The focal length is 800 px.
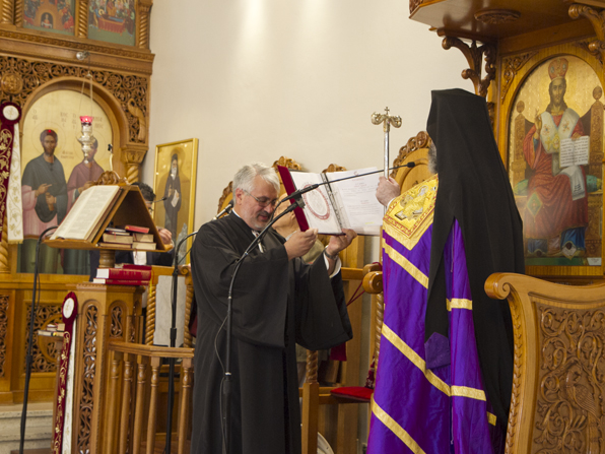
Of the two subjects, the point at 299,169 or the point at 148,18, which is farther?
the point at 148,18

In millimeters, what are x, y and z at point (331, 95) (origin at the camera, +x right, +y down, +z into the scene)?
(217, -980, 6019)

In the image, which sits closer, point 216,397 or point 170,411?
point 216,397

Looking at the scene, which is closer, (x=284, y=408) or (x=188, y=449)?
(x=284, y=408)

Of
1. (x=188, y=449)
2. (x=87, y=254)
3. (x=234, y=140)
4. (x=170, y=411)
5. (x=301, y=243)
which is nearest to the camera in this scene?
(x=301, y=243)

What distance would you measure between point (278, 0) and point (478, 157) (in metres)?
4.02

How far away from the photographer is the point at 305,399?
4.33 metres

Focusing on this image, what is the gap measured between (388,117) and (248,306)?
4.56ft

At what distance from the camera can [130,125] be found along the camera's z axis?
28.6ft

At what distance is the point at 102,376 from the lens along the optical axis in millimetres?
5069

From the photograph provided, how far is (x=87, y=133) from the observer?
7451mm

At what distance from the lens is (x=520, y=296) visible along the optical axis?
288 centimetres

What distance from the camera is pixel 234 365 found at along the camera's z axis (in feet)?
12.2

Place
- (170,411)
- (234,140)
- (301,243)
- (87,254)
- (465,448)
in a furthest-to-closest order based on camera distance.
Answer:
(87,254), (234,140), (170,411), (301,243), (465,448)

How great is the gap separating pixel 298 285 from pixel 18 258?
4.96 metres

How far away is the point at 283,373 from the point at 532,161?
156 centimetres

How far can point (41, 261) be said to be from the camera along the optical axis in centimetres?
828

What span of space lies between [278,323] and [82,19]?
5977mm

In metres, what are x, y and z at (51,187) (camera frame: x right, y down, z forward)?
(-2.58, -0.41, 8.31)

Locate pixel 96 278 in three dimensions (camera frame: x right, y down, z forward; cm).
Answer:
(-132, 33, 520)

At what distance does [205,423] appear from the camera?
371 centimetres

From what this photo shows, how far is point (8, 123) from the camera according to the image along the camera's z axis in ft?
26.2

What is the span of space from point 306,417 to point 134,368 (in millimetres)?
1349
